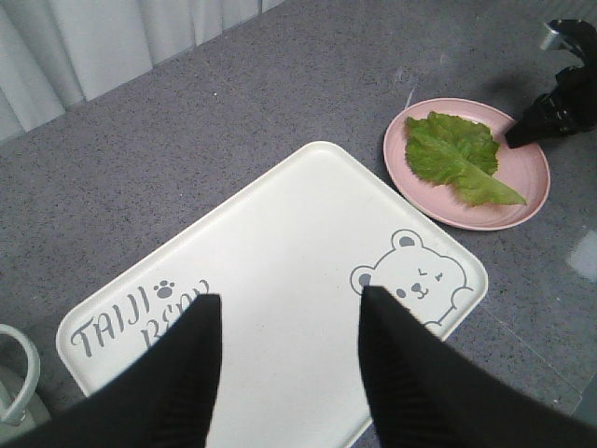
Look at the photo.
* **depth to the surface at (571, 245):** 53.0 centimetres
* **sensor-to-surface at (164, 356) distance:** 8.4 centimetres
* **distance from the surface at (164, 356) to the surface at (571, 245):** 56.6 centimetres
* **nearer item, the surface at (397, 20) vs the surface at (444, 250):** the surface at (444, 250)
* **deeper of the surface at (525, 94) and the surface at (303, 396):** the surface at (525, 94)
* **distance from the surface at (444, 250) to the surface at (303, 396):** 22.1 centimetres
